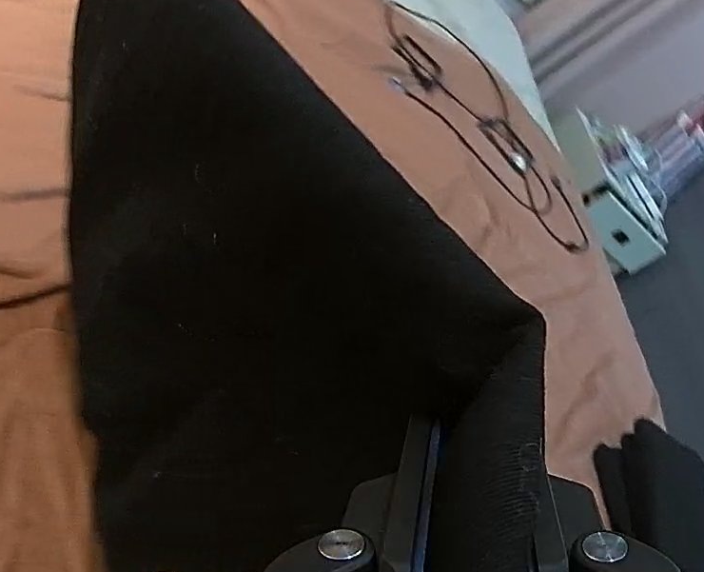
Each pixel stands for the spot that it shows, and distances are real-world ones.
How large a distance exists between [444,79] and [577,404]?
1.668ft

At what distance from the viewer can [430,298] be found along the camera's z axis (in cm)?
11.7

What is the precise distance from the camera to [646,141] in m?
1.664

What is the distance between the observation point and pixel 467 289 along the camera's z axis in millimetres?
116

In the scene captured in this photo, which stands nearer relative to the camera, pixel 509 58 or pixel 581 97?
pixel 509 58

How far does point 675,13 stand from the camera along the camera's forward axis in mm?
1351

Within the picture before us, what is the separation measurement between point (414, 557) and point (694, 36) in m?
1.823

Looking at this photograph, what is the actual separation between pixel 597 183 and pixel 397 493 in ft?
5.387

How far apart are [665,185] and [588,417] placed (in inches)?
53.38

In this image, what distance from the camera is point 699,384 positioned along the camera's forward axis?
1483 mm

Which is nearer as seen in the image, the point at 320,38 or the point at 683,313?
the point at 320,38

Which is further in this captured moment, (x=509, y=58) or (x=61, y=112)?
(x=509, y=58)

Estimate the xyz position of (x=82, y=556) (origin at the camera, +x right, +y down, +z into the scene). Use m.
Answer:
(-0.136, 0.127, 0.240)

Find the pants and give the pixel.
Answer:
(234, 210)

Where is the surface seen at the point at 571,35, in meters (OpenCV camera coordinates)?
(0.596, -0.714, 1.464)

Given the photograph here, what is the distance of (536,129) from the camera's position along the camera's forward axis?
3.322 feet

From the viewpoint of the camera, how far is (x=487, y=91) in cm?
94.3

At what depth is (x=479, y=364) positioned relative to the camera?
0.114 metres
